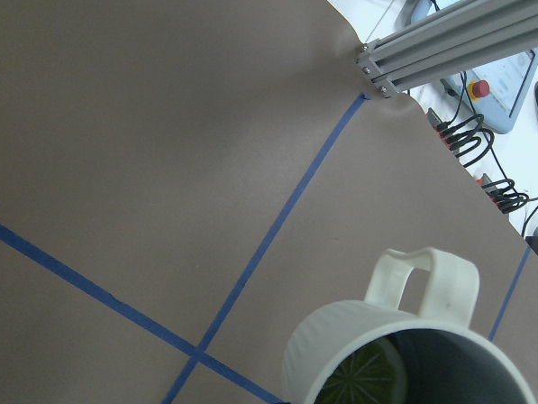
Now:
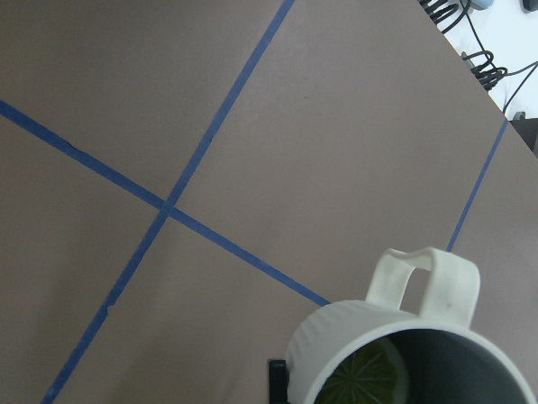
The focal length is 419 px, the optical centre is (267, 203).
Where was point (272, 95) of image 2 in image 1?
[304, 238]
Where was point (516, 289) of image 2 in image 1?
out of view
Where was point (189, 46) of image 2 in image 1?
[231, 198]
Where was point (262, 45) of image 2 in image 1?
[298, 192]
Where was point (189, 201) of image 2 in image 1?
[219, 346]
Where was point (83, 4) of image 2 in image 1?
[138, 166]
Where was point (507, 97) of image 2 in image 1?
[527, 214]
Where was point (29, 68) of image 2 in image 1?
[84, 227]
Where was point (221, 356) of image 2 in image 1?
out of view
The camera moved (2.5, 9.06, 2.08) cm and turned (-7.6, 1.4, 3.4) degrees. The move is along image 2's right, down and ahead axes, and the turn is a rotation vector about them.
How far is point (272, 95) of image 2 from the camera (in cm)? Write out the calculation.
Match in image 1: (304, 238)
Lens distortion: small
Corrected for the turn = (304, 238) rotated by (7.6, -1.4, -3.4) degrees = (294, 180)
Disparity in y = 180 - 95 = 85 px
Pixels from centre = 180 - 203 = -23 px
Depth = (focal length * move down - pixels from centre * move ahead) / disparity = (419 * 9.06 - (-23) * 2.08) / 85 = (3796.14 - (-47.84)) / 85 = 3843.98 / 85 = 45.2 cm
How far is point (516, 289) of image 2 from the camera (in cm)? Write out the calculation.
Match in image 1: out of view, so can't triangulate
Estimated depth: about 71.7 cm
